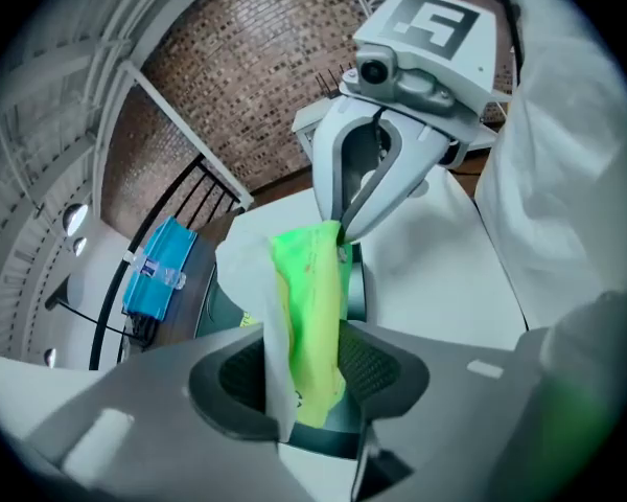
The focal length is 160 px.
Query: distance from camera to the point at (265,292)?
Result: about 0.102 m
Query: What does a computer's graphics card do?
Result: It processes and produces the images shown on the screen.
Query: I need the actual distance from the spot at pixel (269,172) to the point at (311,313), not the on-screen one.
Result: about 2.245 m
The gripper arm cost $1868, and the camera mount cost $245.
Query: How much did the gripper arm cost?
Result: The gripper arm cost $1868.
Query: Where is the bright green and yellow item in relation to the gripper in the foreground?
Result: Between its jaws
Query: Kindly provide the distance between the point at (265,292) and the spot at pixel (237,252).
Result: about 0.037 m
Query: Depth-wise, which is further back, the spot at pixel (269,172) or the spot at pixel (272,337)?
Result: the spot at pixel (269,172)
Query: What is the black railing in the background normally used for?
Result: A railing is normally used to keep people from falling over an edge.
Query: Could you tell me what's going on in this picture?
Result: A fisheye view shows robot grippers holding a bright green and yellow flexible item above a white table, in a room with a brick wall.
